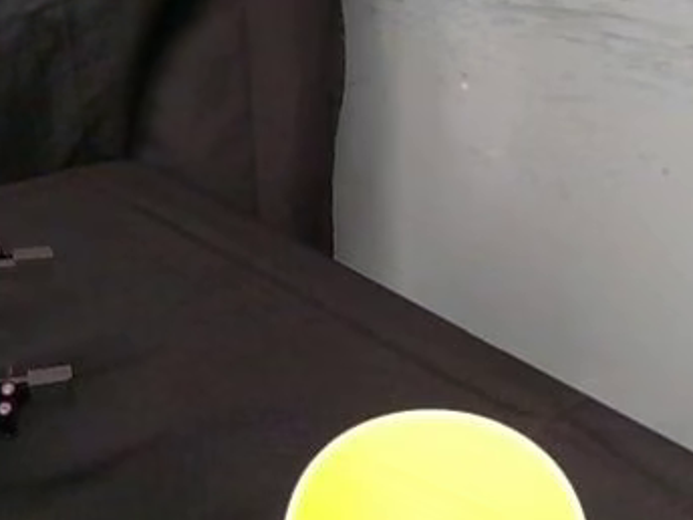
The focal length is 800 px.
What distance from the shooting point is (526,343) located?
0.87 metres

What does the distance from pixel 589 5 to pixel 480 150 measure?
0.650 feet

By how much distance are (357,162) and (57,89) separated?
38.2cm

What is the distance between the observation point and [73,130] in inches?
31.74

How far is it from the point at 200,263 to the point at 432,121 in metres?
0.37

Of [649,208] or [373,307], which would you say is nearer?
[373,307]

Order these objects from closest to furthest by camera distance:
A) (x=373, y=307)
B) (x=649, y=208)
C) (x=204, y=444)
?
(x=204, y=444)
(x=373, y=307)
(x=649, y=208)

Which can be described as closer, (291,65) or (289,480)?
(289,480)

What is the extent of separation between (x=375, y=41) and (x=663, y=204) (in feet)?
1.32

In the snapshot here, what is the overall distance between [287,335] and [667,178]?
0.36 m

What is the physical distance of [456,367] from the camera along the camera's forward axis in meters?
0.50

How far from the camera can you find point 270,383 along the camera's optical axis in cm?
48.8

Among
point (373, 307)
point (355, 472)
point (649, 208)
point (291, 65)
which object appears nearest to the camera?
point (355, 472)

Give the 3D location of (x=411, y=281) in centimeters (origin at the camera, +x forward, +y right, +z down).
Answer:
(100.6, 8.3, 2.8)

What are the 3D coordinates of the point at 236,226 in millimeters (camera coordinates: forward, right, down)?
(698, -95, -28)

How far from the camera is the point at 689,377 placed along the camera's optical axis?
0.71 metres

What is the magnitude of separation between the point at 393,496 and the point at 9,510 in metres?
0.30

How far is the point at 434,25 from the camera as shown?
2.784 feet

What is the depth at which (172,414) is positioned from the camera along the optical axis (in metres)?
0.47

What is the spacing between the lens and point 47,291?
0.60m

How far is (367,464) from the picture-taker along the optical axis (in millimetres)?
169

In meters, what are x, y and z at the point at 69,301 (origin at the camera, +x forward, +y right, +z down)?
(0.589, -0.203, 0.031)

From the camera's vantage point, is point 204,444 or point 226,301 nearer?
point 204,444
